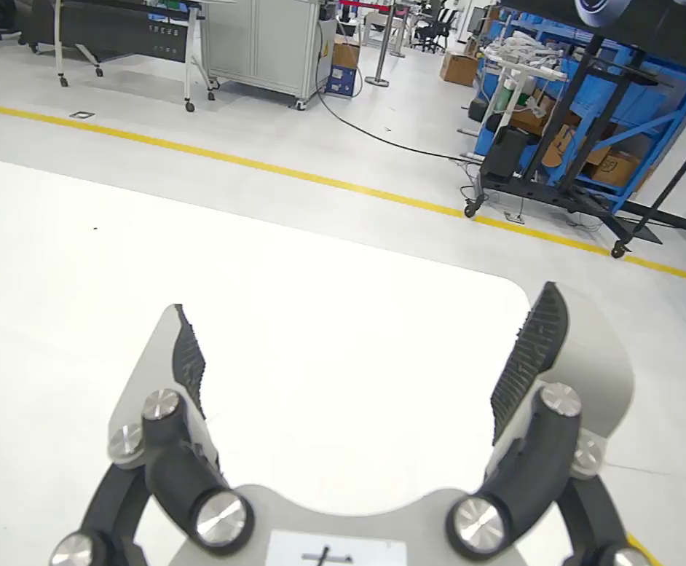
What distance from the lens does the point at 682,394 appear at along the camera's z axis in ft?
4.278

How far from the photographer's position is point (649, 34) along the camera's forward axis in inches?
58.90

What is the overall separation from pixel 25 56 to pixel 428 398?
439.2 centimetres

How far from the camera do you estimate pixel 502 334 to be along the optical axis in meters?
0.409

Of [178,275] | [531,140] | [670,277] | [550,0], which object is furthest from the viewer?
[531,140]

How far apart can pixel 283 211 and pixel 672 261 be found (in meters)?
2.395

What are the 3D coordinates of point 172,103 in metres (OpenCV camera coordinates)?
(-1.273, -1.358, 2.522)

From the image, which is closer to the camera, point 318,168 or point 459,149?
point 318,168

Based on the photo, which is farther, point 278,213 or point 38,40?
point 38,40

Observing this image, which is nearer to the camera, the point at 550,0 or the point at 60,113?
the point at 550,0

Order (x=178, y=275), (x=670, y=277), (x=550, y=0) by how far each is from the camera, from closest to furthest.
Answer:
(x=178, y=275), (x=550, y=0), (x=670, y=277)

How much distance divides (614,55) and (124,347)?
2.575 metres

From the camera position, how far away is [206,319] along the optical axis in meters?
0.344

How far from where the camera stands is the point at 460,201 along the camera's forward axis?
219.8 centimetres

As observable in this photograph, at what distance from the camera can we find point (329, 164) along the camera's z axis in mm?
2245

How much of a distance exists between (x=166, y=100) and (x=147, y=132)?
23.02 inches

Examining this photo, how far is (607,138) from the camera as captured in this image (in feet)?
7.219

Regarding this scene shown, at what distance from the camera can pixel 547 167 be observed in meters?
2.391

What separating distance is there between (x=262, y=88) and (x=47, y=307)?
10.929 ft

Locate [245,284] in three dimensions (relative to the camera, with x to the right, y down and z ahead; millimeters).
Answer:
(-109, 1, 388)

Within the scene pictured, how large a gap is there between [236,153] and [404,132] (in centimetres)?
149.2

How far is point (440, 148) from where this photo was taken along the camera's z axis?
2.797 meters

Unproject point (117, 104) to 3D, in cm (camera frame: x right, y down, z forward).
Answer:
(-159.2, -126.9, 233.5)
